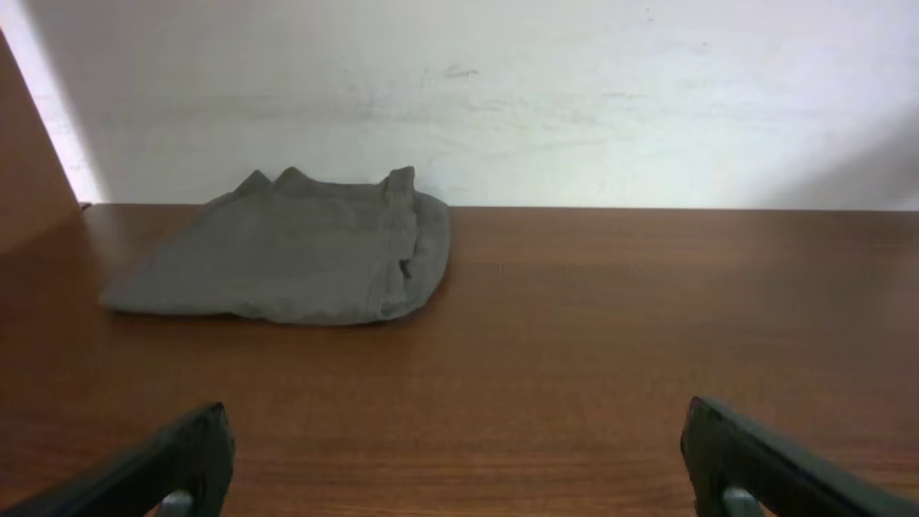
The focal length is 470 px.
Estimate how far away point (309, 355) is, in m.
0.370
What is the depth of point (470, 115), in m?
0.575
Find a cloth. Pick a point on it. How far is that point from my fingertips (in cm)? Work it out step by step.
Where the fingertips would meet: at (457, 424), depth ~ 9.5 cm
Cloth: at (308, 252), depth ~ 46.9 cm
Ahead = object depth - fingertip depth = 46.9 - 9.5 = 37.4 cm
Right of the fingertips ~ -15.4 cm
Down from the fingertips ~ -4.1 cm
Total distance = sqrt(ahead**2 + right**2 + down**2) = sqrt(37.4**2 + (-15.4)**2 + (-4.1)**2) = 40.7 cm
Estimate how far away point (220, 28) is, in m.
0.537
